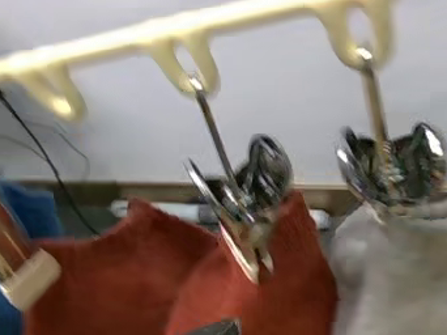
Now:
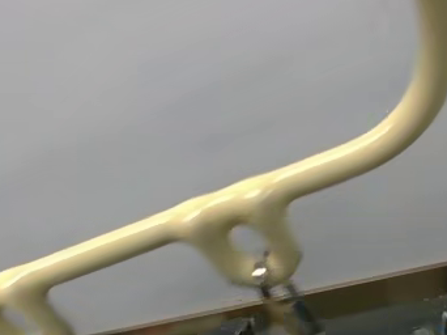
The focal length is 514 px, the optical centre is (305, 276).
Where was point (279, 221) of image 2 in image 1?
moved
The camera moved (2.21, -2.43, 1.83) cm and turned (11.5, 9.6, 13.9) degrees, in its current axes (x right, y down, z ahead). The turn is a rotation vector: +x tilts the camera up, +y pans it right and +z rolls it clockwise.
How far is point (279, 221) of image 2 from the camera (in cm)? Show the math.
Match in image 1: it moved, so can't triangulate
Depth by eye: about 11.7 cm
